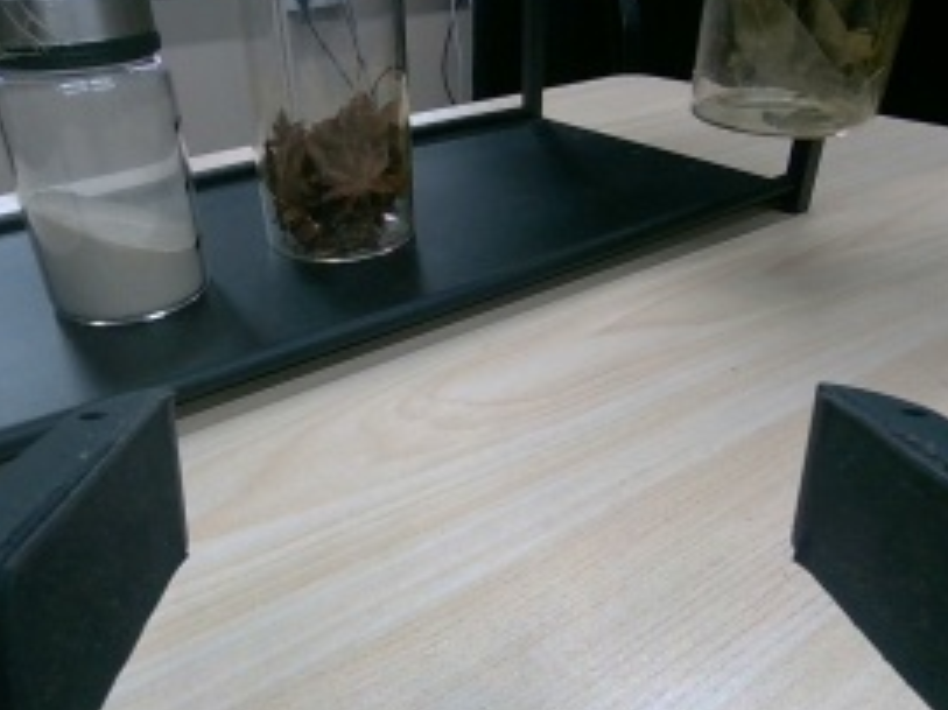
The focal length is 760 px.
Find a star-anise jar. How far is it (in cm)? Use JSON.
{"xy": [323, 5], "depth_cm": 26.3}
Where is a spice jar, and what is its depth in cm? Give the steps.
Location: (68, 36)
Opposite edges: (14, 169), (175, 123)
Span in the image = sqrt((175 - 14)^2 + (169 - 123)^2) = 167 px
Physical span ≈ 5.3 cm
Distance = focal length * physical span / span in the image = 760 * 5.3 / 167 = 24.1 cm
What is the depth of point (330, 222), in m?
0.303
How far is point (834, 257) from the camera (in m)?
0.316
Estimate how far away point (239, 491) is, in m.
0.204
